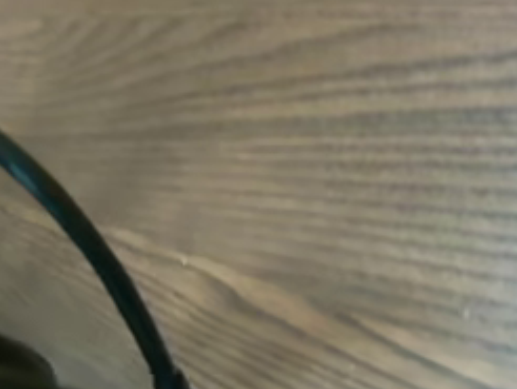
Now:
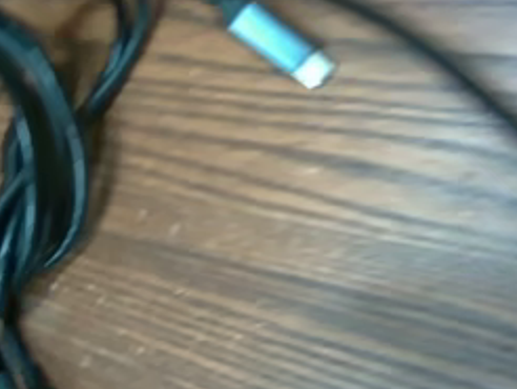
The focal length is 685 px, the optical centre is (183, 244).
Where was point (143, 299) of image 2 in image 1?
out of view
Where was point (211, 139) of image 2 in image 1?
out of view
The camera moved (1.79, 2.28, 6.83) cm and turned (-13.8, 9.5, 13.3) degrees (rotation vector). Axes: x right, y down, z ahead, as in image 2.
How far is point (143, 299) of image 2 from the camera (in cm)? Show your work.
Match in image 1: out of view, so can't triangulate
Depth: about 22.1 cm
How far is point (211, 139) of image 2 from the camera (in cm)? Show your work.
Match in image 1: out of view, so can't triangulate
Depth: about 20.1 cm
